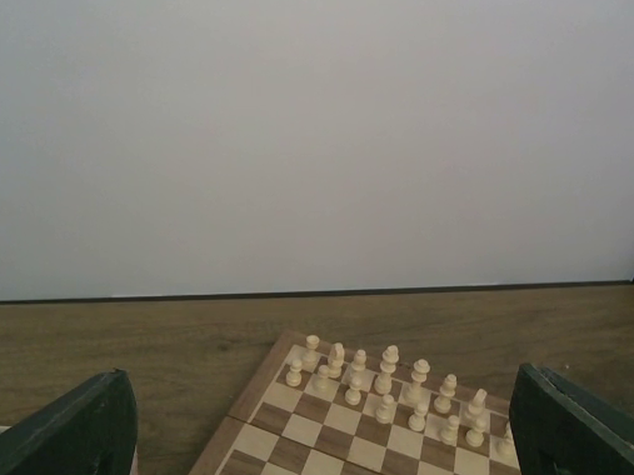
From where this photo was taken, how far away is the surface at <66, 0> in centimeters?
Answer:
~47.7 cm.
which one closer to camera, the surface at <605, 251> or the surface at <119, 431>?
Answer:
The surface at <119, 431>.
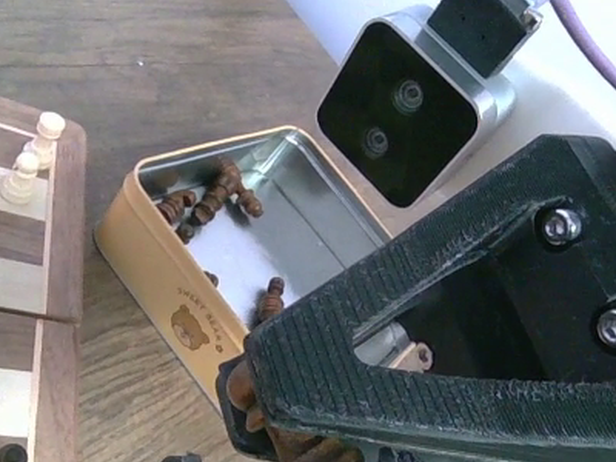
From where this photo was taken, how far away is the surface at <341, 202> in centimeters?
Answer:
~47.2 cm.
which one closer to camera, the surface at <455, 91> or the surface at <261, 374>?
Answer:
The surface at <261, 374>.
